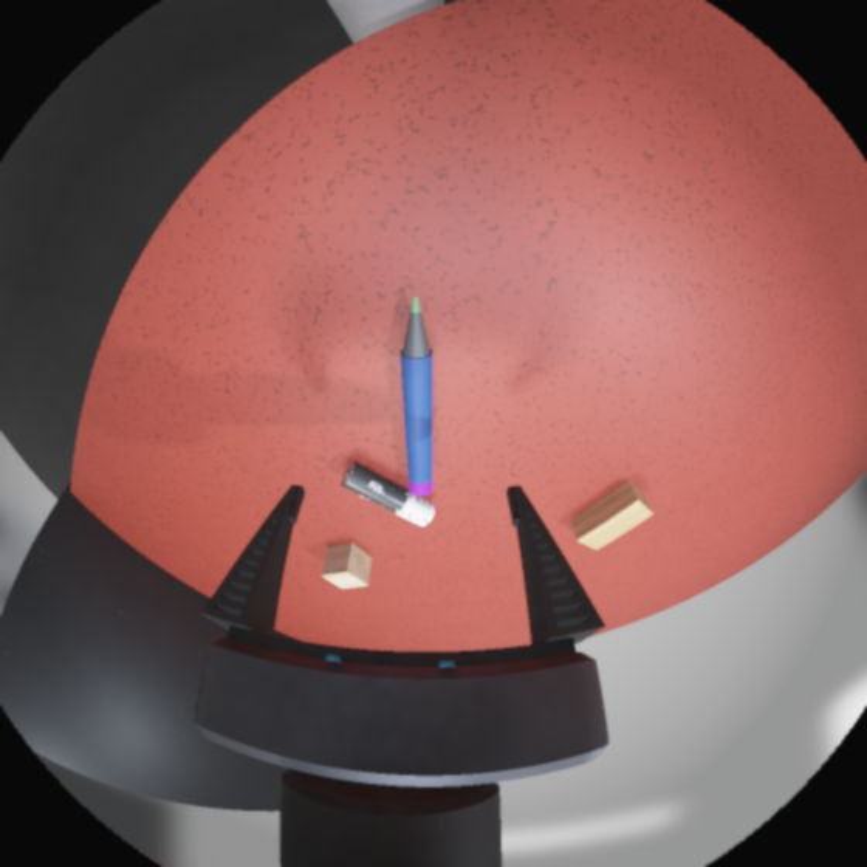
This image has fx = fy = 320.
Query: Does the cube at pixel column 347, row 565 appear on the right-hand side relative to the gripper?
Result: No.
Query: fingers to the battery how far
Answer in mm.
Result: 61
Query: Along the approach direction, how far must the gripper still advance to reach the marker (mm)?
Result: 36
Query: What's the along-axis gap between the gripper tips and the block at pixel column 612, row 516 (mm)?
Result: 27
